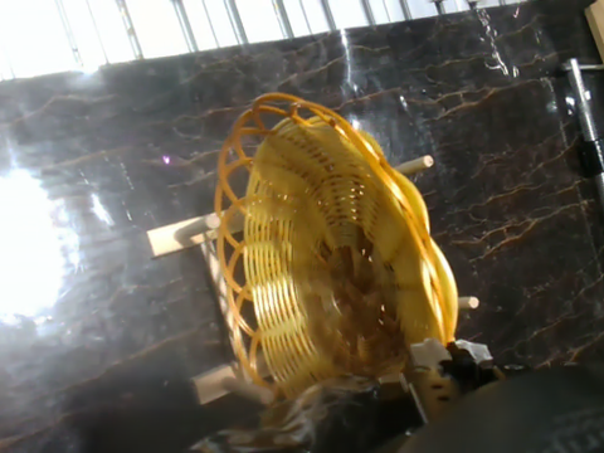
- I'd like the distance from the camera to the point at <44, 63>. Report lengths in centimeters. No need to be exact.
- Around 43 centimeters.
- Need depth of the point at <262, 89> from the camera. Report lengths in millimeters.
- Close to 496 millimeters.
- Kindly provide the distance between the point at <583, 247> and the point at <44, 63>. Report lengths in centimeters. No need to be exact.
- About 56 centimeters.
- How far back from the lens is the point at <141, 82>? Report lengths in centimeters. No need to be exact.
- Its depth is about 46 centimeters.
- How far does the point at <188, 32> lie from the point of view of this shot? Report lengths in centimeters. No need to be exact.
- Roughly 48 centimeters from the viewpoint.
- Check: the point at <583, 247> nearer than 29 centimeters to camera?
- Nope.
